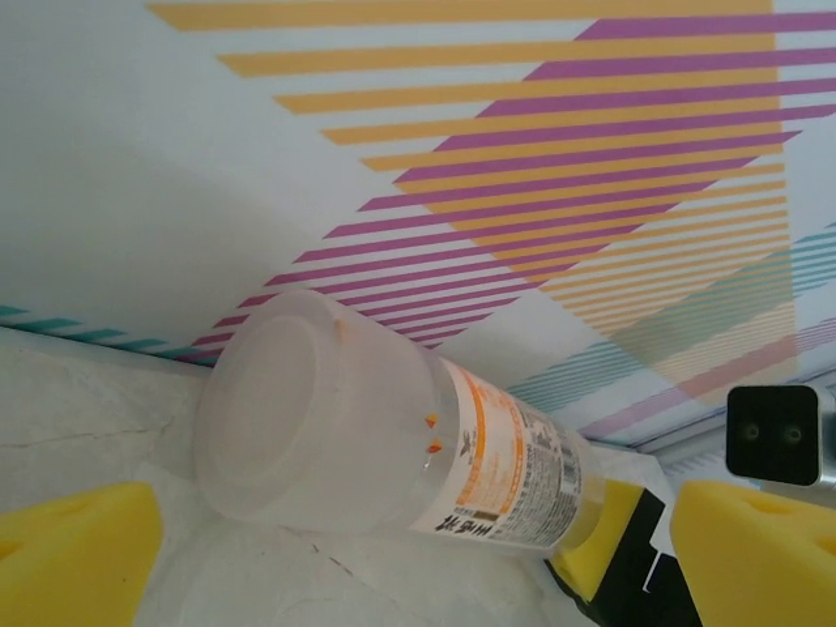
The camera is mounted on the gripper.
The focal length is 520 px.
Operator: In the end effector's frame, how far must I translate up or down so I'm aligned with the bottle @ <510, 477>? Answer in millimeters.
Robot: down: 38
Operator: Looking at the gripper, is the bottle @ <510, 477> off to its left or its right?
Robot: right
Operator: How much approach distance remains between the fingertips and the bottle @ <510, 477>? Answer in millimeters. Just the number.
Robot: 48
